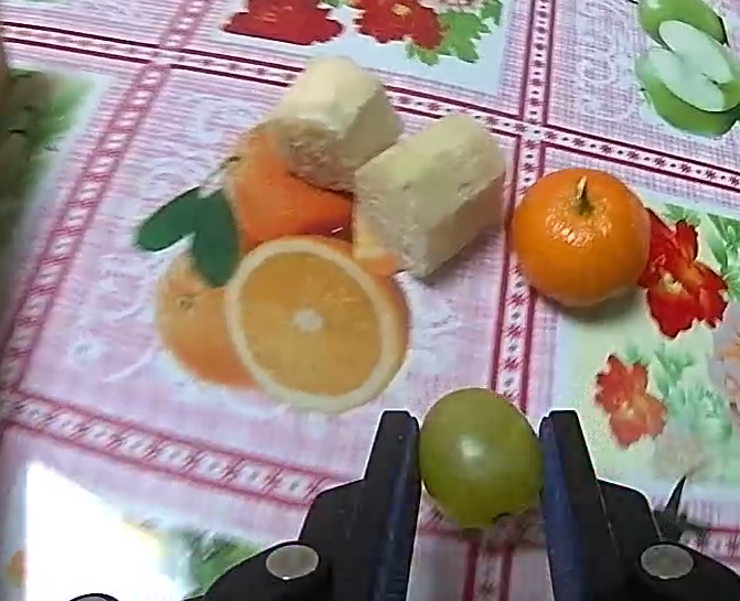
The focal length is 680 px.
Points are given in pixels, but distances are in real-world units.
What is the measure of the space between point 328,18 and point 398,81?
0.126ft

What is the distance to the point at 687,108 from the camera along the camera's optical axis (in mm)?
219

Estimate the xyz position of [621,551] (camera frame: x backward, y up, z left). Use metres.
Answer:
(-0.081, -0.034, -0.032)

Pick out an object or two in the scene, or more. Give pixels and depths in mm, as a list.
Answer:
- green grape [482, 457]: 116 mm

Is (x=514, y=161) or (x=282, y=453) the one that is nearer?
(x=282, y=453)

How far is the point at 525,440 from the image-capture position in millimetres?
119

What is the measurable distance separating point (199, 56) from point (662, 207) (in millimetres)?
158

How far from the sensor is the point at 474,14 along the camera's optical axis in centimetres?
22.9

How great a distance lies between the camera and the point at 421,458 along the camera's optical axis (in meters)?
0.122

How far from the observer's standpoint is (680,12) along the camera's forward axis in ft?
0.800

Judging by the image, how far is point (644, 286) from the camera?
0.183 metres

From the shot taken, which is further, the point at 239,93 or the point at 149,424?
the point at 239,93

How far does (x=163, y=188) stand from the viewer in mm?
185

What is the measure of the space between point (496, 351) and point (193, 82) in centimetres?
12.6

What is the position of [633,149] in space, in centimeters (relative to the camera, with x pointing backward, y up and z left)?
(-20.7, 5.0, -8.6)

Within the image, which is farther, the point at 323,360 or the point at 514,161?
the point at 514,161

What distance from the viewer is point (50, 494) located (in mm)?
143
